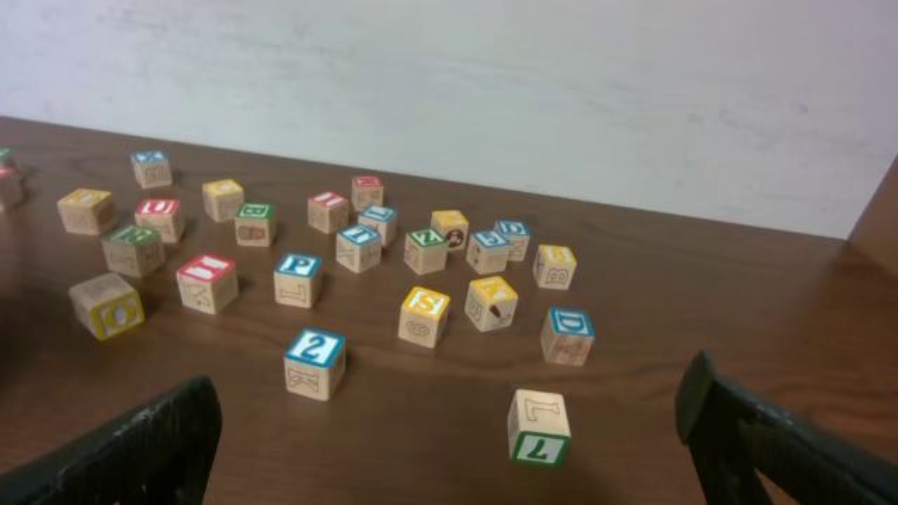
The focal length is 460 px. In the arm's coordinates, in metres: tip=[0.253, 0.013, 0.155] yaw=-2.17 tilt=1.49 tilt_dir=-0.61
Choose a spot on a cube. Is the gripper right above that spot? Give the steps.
Cube: pixel (538, 414)
Where the gripper would land: below the image
Error right in the image ~ 0.069 m
Error up in the image ~ 0.121 m
Image right, in the arm's axes = (cos(yaw), sin(yaw)) = (cos(-2.17), sin(-2.17)) = (-0.564, -0.826)
Image up, in the arm's axes = (-sin(yaw), cos(yaw)) = (0.826, -0.564)
Move = error right * image right + error up * image up = 0.069 * (-0.564, -0.826) + 0.121 * (0.826, -0.564) = (0.061, -0.125) m
Target = tip + move = (0.253, 0.013) + (0.061, -0.125) = (0.314, -0.112) m
Length of the move = sqrt(0.061**2 + (-0.125)**2) = 0.139 m
Lined up (within 0.02 m)? 0.139 >= 0.02, so no
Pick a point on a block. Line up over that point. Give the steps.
Block: pixel (316, 352)
Where the gripper would land: below the image
Error right in the image ~ -0.067 m
Error up in the image ~ 0.150 m
Image right, in the arm's axes = (cos(yaw), sin(yaw)) = (cos(-2.17), sin(-2.17)) = (-0.564, -0.826)
Image up, in the arm's axes = (-sin(yaw), cos(yaw)) = (0.826, -0.564)
Move = error right * image right + error up * image up = -0.067 * (-0.564, -0.826) + 0.150 * (0.826, -0.564) = (0.162, -0.029) m
Target = tip + move = (0.253, 0.013) + (0.162, -0.029) = (0.415, -0.016) m
Length of the move = sqrt(0.162**2 + (-0.029)**2) = 0.165 m
Lined up before the move (within 0.02 m)? 0.165 >= 0.02, so no
